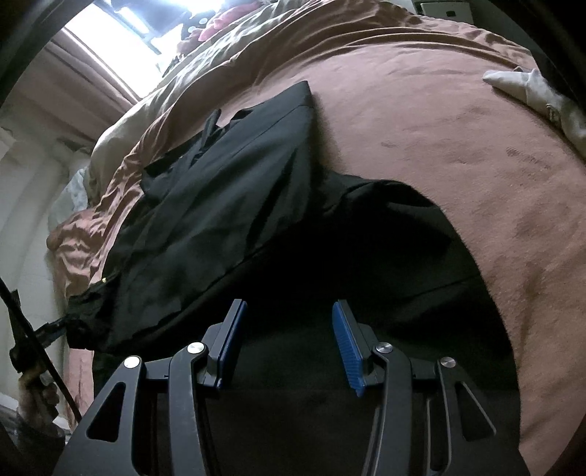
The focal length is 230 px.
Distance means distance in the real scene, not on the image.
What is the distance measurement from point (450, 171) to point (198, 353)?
18.1 centimetres

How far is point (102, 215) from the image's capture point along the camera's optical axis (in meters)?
0.710

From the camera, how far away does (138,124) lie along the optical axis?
76.4 cm

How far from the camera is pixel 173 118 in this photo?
52.1cm

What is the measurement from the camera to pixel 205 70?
0.590 meters

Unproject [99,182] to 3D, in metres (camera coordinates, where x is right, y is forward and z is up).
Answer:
(-0.940, 0.833, 0.324)

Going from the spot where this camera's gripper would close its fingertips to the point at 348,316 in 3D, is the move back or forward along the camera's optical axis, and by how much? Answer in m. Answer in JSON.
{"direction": "back", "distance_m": 0.029}

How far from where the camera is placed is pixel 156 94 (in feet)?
2.455

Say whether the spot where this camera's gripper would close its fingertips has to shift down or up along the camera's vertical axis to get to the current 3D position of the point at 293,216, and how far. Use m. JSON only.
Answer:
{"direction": "up", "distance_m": 0.057}

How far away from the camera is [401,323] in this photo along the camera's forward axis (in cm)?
10.9

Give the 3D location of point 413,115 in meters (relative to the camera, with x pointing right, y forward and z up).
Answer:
(0.114, 0.167, 0.122)

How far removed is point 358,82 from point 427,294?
264 mm

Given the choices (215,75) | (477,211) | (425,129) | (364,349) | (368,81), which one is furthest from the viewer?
(215,75)

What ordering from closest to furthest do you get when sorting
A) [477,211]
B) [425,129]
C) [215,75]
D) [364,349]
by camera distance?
[364,349], [477,211], [425,129], [215,75]

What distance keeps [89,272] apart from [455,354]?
3.077 feet

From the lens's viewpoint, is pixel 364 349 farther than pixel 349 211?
No

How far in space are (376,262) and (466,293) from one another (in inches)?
2.32

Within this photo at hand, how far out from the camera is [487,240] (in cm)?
9.8

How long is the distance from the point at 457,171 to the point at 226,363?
0.581 ft

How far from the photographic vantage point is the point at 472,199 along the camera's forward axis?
112 mm

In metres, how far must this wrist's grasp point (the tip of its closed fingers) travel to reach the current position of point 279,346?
0.049

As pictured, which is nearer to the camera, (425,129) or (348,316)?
(348,316)

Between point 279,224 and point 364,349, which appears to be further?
point 279,224

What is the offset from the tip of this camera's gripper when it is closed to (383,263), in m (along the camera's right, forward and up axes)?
(0.057, 0.006, 0.027)

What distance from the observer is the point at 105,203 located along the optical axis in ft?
2.360

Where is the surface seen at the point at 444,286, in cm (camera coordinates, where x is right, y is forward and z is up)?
(8.2, 10.2, -2.0)

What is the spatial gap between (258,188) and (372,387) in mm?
164
